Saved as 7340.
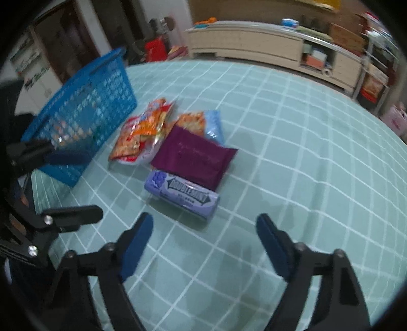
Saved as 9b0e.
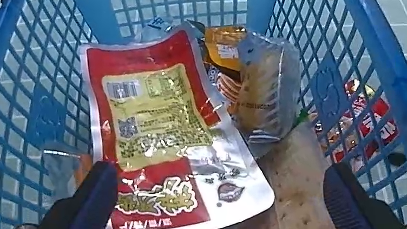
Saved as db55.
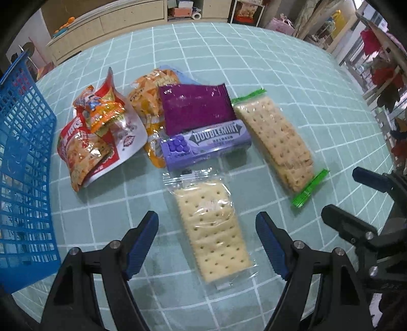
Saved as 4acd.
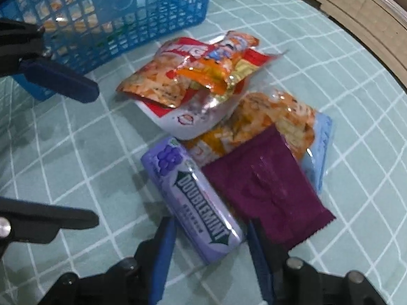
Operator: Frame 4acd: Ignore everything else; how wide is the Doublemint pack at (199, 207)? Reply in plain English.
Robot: The Doublemint pack at (199, 207) is approximately 2.7 cm in width.
